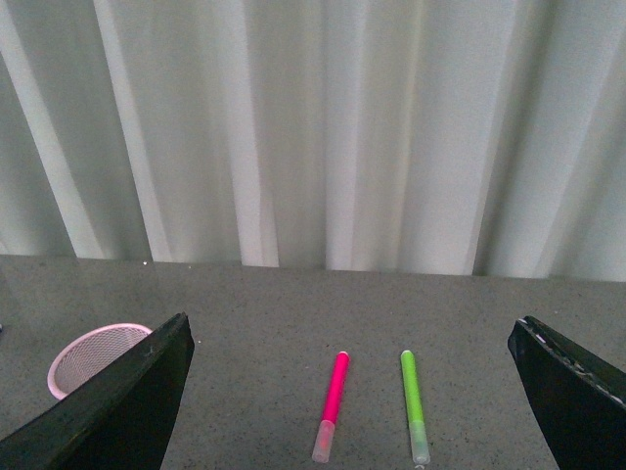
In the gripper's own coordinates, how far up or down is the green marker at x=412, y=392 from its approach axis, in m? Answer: Down 0.280 meters.
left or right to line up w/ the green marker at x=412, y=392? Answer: Right.
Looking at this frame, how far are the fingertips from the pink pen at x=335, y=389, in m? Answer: 0.349 meters.
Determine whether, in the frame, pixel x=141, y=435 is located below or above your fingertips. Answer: Below.
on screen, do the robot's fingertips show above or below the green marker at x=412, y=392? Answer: Above.
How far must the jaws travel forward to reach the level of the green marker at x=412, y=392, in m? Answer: 0.203 meters.
